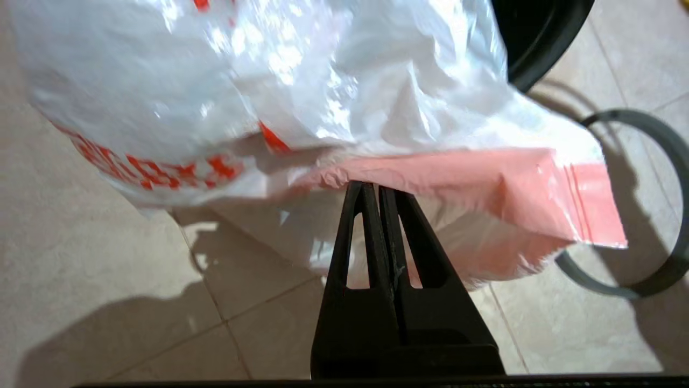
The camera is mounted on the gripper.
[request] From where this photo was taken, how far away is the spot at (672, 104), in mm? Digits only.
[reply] 525
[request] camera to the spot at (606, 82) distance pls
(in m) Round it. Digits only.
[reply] 0.51
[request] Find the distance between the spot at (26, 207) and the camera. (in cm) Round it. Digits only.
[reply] 36
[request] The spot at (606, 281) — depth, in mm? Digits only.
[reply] 490
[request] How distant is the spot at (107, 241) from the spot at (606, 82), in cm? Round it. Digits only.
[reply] 69
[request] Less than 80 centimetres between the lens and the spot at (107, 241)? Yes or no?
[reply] Yes
